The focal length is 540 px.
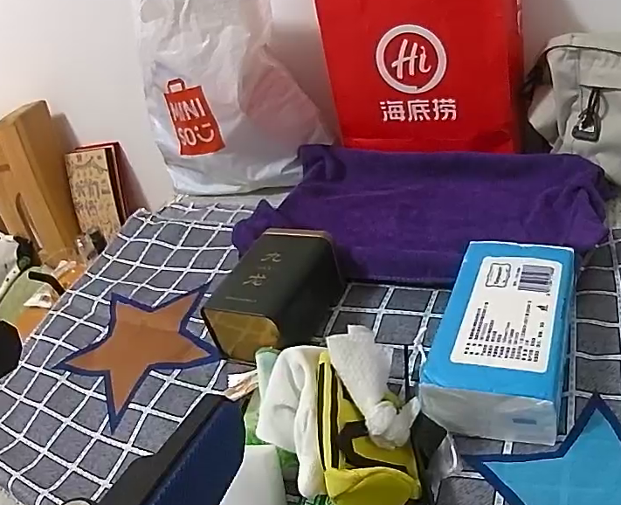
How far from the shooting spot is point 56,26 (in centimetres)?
95.1

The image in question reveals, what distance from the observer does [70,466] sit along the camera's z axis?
0.41 metres

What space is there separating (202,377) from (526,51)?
1.828 ft

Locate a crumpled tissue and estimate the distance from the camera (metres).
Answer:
(368, 364), 0.346 metres

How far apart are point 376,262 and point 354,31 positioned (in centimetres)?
29.0

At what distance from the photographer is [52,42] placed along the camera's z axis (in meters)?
0.98

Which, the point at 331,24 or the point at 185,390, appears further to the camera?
the point at 331,24

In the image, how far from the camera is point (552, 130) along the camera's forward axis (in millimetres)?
582

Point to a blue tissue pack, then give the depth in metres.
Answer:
(507, 342), 0.336 metres

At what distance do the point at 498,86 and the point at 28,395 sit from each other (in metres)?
0.61

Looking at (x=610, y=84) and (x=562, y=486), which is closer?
(x=562, y=486)

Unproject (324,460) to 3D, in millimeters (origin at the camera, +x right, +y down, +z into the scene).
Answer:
(3, 122, 304)

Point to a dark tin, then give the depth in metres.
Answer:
(276, 294), 0.435 metres

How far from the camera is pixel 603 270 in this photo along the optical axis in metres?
0.45

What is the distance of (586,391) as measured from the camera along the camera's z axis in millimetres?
345

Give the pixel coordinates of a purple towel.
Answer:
(438, 211)

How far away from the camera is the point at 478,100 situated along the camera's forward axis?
0.58 metres

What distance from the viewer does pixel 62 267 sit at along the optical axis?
1.07m

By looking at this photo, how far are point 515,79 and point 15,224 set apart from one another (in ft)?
4.04

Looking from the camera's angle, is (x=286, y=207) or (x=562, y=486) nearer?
(x=562, y=486)

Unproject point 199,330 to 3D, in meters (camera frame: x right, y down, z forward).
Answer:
(-0.113, 0.076, 0.525)
